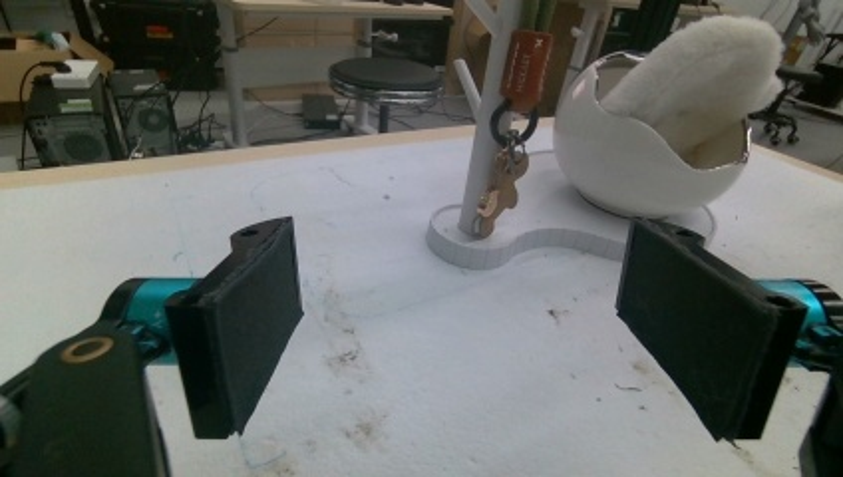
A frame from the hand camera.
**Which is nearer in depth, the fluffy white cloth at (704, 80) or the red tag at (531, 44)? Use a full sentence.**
In this photo, of the fluffy white cloth at (704, 80) and the red tag at (531, 44), the one closer to the camera is the red tag.

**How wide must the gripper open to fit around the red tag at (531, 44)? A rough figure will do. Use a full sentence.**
The span of the red tag at (531, 44) from edge to edge is 20 millimetres.

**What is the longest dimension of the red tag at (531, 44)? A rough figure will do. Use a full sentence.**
In real life, the red tag at (531, 44) is about 40 millimetres long.

